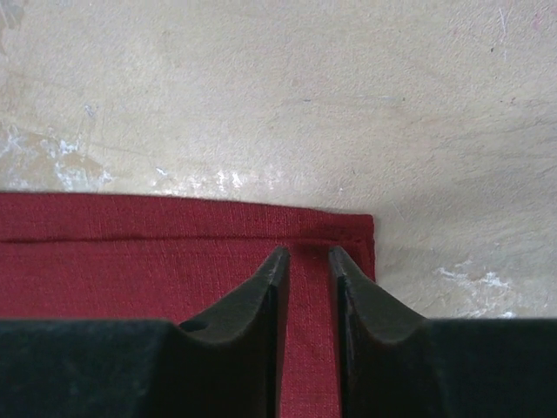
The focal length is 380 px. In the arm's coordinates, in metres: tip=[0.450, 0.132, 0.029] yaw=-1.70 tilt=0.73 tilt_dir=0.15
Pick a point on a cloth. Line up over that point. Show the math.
Cloth: pixel (48, 256)
Spot straight below the gripper: (317, 243)
Gap right in the picture ≈ -0.144 m
Gap up in the picture ≈ -0.016 m
Picture right, in the arm's axes = (cos(yaw), sin(yaw)) = (cos(-1.70), sin(-1.70)) = (-0.129, -0.992)
Picture up, in the arm's axes = (-sin(yaw), cos(yaw)) = (0.992, -0.129)
Move = gap right * picture right + gap up * picture up = -0.144 * (-0.129, -0.992) + (-0.016) * (0.992, -0.129) = (0.003, 0.145) m
Target = tip + move = (0.450, 0.132) + (0.003, 0.145) = (0.453, 0.277) m
Length of the move = sqrt(0.003^2 + 0.145^2) = 0.145 m
Lined up already (within 0.02 m)? 0.145 >= 0.02, so no
